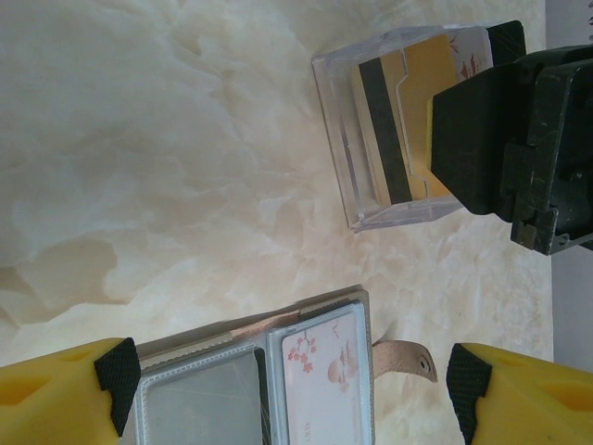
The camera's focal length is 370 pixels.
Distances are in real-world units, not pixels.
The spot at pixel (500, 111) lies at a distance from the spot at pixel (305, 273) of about 11.9 cm.
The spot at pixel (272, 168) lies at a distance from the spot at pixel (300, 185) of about 2.1 cm.
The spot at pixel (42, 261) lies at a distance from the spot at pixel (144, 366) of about 5.5 cm.
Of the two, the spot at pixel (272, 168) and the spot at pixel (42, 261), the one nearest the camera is the spot at pixel (42, 261).
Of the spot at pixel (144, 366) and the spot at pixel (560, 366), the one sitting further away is the spot at pixel (144, 366).
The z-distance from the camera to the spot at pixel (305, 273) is 20.2 cm.
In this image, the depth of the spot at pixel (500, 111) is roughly 13.6 cm.
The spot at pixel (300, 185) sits 20.0 cm from the camera.
